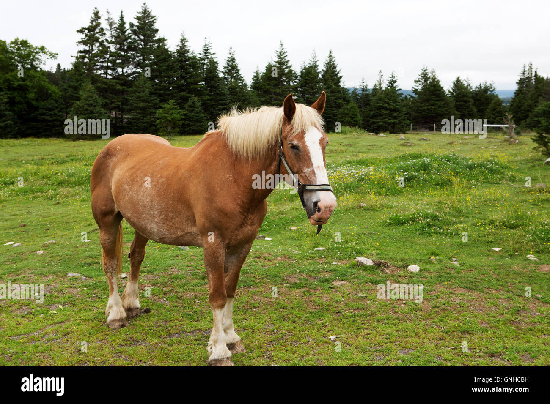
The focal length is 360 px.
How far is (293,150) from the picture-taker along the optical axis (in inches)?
155

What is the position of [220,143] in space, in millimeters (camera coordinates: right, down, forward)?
(-707, -762, 4664)

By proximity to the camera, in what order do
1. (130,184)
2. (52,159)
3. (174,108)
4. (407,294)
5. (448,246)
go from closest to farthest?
(130,184) → (407,294) → (448,246) → (52,159) → (174,108)

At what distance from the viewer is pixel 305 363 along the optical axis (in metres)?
4.46

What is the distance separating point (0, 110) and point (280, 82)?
102 feet

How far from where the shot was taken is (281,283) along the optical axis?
7.25 m

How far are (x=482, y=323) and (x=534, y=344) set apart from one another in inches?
29.3

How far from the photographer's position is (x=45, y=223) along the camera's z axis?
39.3 ft

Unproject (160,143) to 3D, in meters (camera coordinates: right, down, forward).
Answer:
(-1.90, -0.96, 5.98)

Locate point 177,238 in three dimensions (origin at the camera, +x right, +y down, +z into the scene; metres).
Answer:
(-1.33, 0.50, 4.93)

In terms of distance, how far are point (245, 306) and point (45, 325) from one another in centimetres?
309

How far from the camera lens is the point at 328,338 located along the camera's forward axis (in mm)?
5129

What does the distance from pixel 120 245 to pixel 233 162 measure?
2.92m

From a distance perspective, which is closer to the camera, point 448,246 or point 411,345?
point 411,345

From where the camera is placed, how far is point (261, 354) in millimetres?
4742

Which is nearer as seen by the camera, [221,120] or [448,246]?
[221,120]

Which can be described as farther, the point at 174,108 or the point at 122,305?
the point at 174,108

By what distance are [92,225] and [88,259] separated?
3.57 metres

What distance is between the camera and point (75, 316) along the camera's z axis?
19.1 feet

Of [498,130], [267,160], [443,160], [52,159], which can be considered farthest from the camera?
[498,130]

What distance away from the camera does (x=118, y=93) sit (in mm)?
43500

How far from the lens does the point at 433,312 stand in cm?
585

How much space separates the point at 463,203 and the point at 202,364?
1014 centimetres
